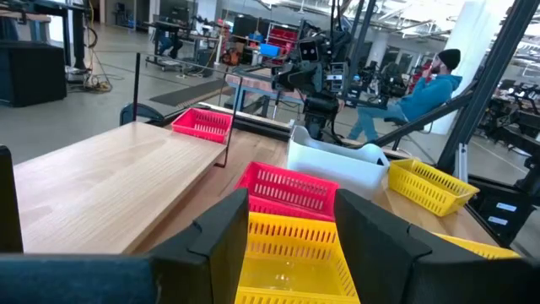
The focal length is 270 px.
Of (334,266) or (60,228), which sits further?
(334,266)

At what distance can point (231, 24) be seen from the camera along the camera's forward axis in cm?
396.8

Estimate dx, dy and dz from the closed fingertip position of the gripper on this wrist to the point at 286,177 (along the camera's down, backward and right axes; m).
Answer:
(0.020, -0.353, 0.014)

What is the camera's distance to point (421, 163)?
63.8cm

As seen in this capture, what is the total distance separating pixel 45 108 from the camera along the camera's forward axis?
279.5 centimetres

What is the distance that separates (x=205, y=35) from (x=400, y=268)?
4.511 meters

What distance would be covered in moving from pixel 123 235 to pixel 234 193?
0.722 ft

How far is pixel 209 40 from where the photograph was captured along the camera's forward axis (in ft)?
13.263

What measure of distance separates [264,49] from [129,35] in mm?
3036

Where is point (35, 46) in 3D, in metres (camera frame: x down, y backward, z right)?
(-1.113, -2.775, -2.431)

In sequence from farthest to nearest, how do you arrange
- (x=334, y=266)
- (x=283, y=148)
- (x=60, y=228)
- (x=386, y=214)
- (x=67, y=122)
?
(x=67, y=122) > (x=283, y=148) > (x=334, y=266) > (x=60, y=228) > (x=386, y=214)

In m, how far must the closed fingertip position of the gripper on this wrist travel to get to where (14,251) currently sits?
0.145

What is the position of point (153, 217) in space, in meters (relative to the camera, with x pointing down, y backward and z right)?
(0.069, -0.298, -0.130)

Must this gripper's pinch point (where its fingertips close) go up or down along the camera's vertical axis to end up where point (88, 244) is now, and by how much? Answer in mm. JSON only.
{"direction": "down", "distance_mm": 62}

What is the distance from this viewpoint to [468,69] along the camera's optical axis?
340.6cm

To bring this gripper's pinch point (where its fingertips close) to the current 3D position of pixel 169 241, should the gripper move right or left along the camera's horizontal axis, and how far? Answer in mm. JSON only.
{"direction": "left", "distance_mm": 35}

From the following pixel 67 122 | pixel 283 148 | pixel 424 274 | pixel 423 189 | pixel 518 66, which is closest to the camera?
pixel 424 274

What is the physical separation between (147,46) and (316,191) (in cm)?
486.1

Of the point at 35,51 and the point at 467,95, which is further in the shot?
the point at 35,51

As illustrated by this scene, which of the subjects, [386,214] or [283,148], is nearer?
[386,214]

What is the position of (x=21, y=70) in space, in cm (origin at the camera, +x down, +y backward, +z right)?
(-82.8, -266.5, -246.7)

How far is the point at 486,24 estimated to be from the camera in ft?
10.644

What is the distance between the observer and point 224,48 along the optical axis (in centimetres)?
404.8

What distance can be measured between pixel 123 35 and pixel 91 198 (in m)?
5.137

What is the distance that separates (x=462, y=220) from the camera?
53.3cm

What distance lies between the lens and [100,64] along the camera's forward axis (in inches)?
154.82

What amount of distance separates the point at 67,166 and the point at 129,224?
146 millimetres
